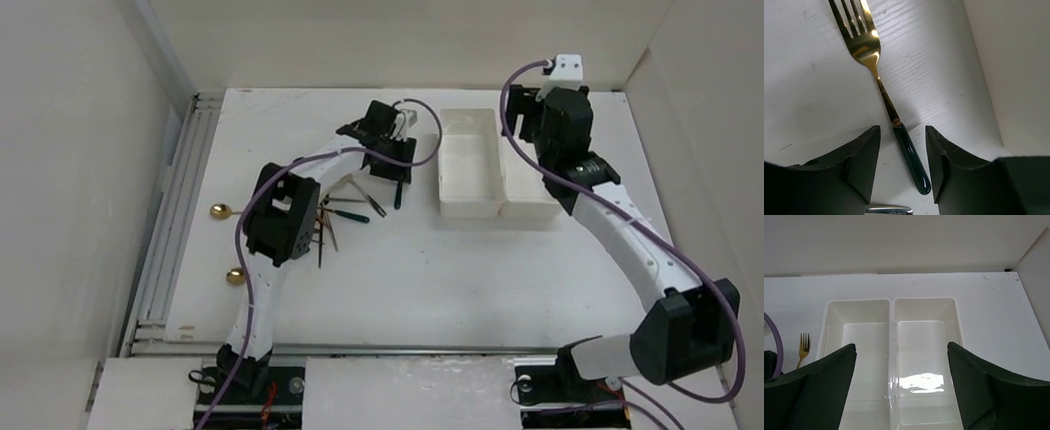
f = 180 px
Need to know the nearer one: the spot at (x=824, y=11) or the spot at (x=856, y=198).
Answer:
The spot at (x=856, y=198), I think.
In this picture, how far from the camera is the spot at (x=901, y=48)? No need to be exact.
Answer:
Depth: 14 cm.
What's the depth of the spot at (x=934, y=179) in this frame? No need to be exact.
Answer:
Estimated at 11 cm.
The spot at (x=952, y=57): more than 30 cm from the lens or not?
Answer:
No.
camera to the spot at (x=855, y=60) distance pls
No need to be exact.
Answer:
The camera is 13 cm from the spot at (x=855, y=60).
